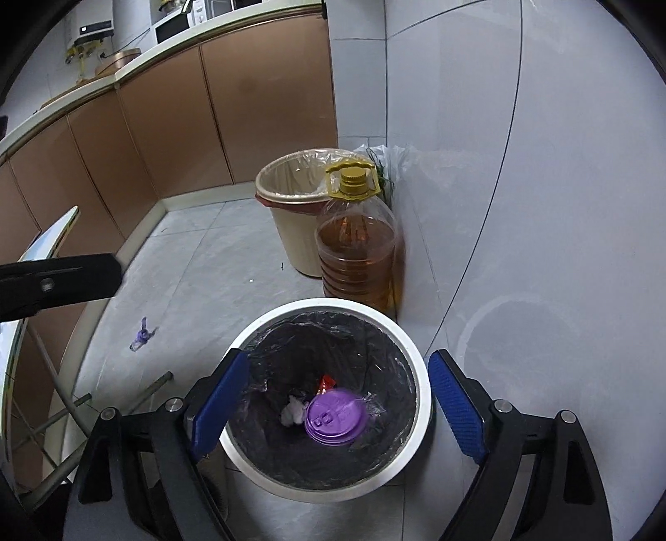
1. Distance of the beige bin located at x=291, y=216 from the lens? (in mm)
~529 mm
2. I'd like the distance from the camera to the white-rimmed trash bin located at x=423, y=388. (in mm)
~244 mm
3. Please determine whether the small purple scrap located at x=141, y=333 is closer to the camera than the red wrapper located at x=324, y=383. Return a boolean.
false
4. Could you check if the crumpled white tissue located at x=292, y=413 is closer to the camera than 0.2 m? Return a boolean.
false
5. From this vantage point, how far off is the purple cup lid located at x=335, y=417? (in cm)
~34.2 cm
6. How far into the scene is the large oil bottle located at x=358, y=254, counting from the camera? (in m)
~0.451 m
